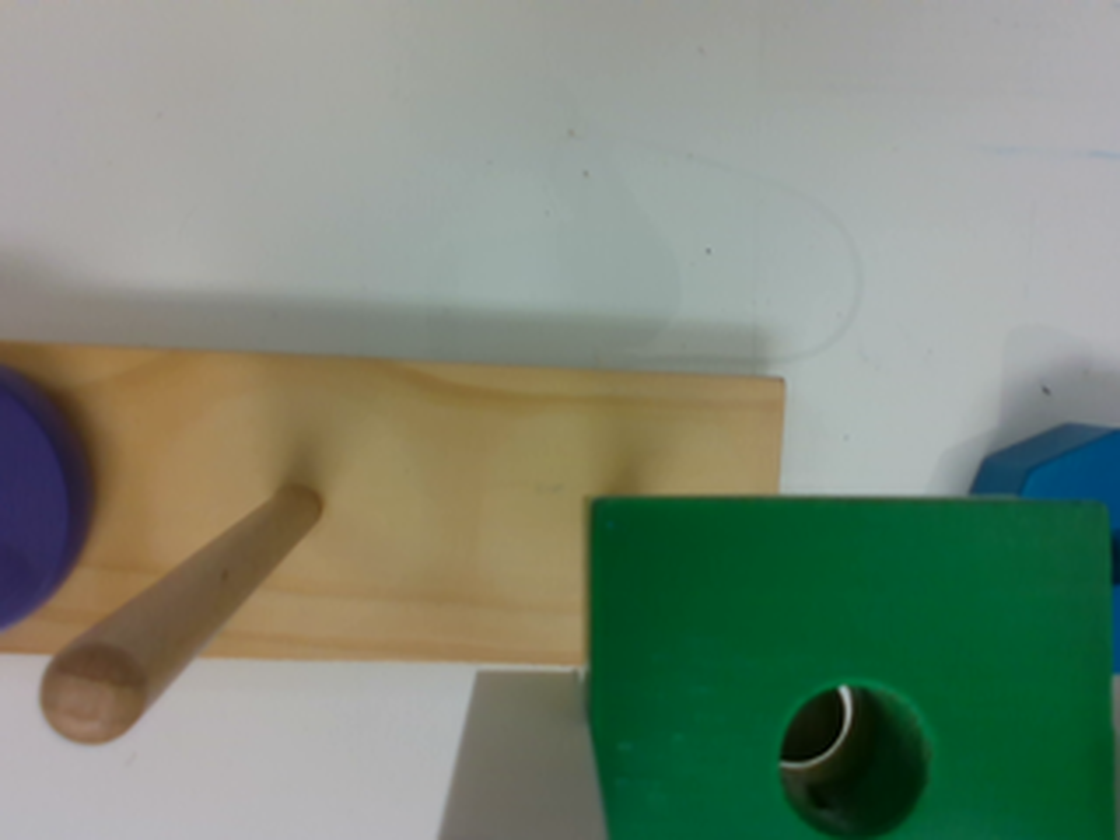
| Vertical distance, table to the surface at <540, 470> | 0.019 m |
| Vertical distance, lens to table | 0.325 m |
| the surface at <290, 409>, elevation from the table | 0.019 m |
